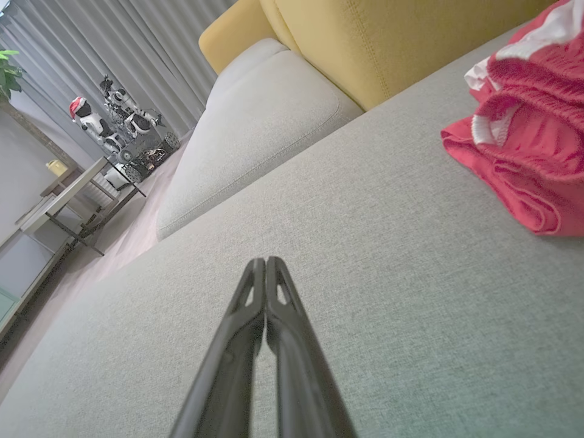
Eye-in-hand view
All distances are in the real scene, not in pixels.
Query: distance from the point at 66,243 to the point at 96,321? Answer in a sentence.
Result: Taking depth into account, the point at 66,243 and the point at 96,321 are 260.2 cm apart.
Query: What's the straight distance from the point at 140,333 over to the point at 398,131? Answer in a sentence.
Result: The Euclidean distance from the point at 140,333 to the point at 398,131 measures 36.1 cm.
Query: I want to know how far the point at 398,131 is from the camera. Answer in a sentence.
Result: The point at 398,131 has a depth from the camera of 33.5 cm.
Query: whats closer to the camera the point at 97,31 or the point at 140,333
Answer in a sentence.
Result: Comparing the point at 97,31 with the point at 140,333, the nearer to the camera is the point at 140,333.
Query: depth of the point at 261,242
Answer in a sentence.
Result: The distance between the lens and the point at 261,242 is 31.3 cm.
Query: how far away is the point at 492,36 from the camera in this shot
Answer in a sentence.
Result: From the lens, the point at 492,36 is about 49.1 cm away.
